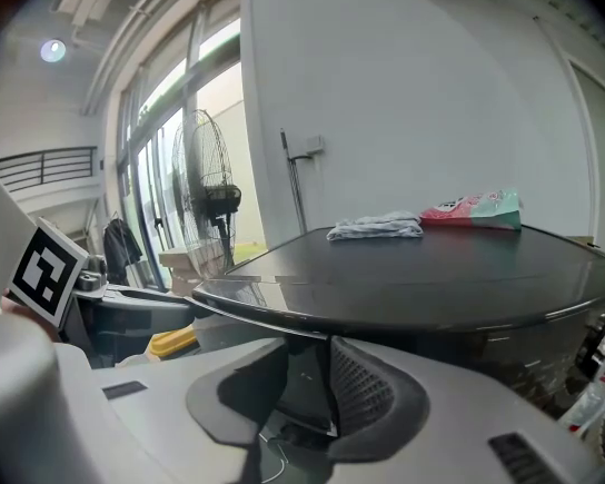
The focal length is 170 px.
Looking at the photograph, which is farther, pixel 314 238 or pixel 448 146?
pixel 448 146

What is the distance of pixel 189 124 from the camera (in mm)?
1460

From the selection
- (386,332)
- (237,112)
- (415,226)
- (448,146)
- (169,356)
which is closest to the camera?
(386,332)

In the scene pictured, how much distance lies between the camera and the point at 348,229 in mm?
329

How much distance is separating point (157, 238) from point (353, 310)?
3.090 m

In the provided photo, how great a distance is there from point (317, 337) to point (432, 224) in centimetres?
37.7

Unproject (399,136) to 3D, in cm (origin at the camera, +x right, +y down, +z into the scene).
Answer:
(44.4, -49.7, 64.8)

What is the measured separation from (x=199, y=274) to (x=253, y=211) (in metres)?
0.640

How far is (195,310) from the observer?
171mm

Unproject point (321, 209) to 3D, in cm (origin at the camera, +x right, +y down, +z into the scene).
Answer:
(9.8, -16.5, 84.5)

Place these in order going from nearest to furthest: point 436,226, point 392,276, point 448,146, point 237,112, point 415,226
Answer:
point 392,276 → point 415,226 → point 436,226 → point 448,146 → point 237,112

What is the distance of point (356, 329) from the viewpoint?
0.096 meters

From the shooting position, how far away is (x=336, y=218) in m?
0.828

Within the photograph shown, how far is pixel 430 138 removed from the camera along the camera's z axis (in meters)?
0.597

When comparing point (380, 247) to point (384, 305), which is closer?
point (384, 305)

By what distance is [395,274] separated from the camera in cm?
13.7

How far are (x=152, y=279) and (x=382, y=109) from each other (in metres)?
3.757

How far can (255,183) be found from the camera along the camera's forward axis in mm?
938

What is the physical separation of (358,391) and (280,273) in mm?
143

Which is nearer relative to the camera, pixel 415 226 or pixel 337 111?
pixel 415 226

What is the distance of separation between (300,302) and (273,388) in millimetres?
65

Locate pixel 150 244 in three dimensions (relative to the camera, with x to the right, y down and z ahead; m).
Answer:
(-2.565, -0.004, 2.290)

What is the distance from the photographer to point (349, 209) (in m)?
0.797
